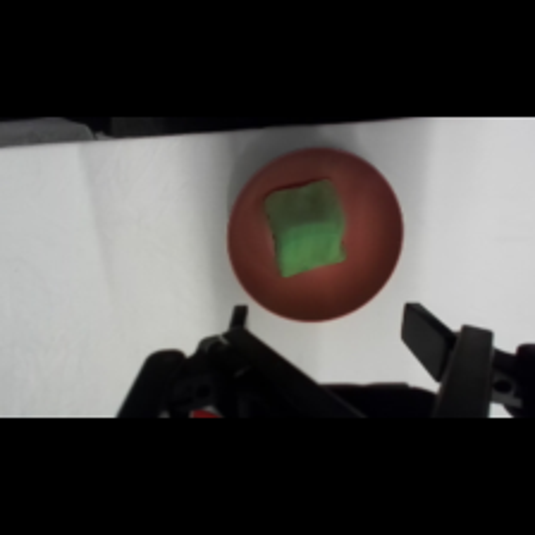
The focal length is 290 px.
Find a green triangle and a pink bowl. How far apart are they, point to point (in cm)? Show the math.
Green triangle: pixel (306, 230), depth ~ 29.3 cm
Pink bowl: pixel (373, 283), depth ~ 30.7 cm
Gap across the image ~ 9.1 cm
Depth gap = 30.7 - 29.3 = 1.4 cm
Total distance = sqrt(gap across the image**2 + depth gap**2) = sqrt(9.1**2 + 1.4**2) = 9.2 cm
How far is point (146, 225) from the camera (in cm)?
33.0
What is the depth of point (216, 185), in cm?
32.2
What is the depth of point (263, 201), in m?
0.319
